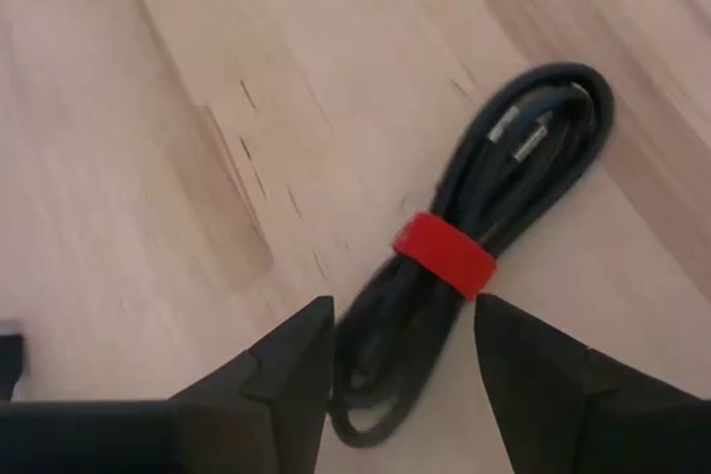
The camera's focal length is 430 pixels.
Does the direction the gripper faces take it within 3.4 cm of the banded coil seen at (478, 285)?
yes
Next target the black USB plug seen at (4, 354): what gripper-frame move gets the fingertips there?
left 15.2 cm, down 4.4 cm and forward 4.3 cm
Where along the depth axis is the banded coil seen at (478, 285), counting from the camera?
11.8 cm
